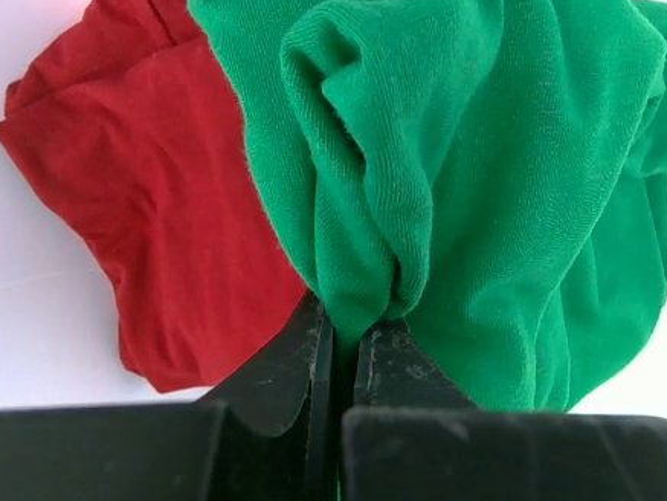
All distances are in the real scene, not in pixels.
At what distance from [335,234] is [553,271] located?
0.159 ft

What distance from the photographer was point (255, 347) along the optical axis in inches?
11.87

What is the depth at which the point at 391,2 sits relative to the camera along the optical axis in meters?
0.10

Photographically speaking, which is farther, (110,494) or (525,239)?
(525,239)

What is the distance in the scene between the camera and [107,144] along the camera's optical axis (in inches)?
11.74

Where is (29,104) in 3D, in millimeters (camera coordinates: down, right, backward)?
(-70, -145, -293)

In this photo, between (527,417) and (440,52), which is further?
(440,52)

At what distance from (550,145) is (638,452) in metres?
0.10

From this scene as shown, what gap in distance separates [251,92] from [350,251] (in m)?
0.03

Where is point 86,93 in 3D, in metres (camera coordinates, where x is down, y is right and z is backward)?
(-0.074, -0.116, -0.287)

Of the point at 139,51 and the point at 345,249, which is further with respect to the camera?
the point at 139,51

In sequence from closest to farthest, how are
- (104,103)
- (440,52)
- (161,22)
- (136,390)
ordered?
(440,52), (161,22), (104,103), (136,390)

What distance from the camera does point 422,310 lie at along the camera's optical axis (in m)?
0.13

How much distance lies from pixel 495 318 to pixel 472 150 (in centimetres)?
3.5

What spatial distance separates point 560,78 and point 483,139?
2.0 centimetres

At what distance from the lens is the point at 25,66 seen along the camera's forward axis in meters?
0.31

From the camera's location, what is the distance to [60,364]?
33.6 centimetres

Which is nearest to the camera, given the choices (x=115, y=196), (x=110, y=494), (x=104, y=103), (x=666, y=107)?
(x=110, y=494)

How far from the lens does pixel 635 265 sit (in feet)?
0.56

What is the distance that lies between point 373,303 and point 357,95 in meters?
0.04

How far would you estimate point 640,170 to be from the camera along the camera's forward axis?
16.4 cm

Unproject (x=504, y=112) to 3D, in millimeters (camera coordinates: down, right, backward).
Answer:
(-28, 35, -118)

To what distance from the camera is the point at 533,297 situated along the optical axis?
0.411 feet
